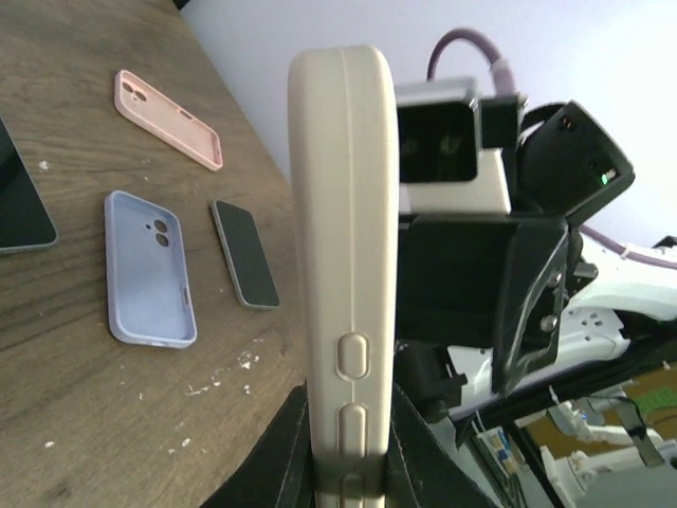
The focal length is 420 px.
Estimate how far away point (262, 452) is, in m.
0.062
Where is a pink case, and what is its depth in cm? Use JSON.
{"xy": [142, 105], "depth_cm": 49.8}
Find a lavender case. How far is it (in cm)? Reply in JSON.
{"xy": [149, 291], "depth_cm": 36.6}
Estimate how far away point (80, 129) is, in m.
0.399
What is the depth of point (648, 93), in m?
0.641
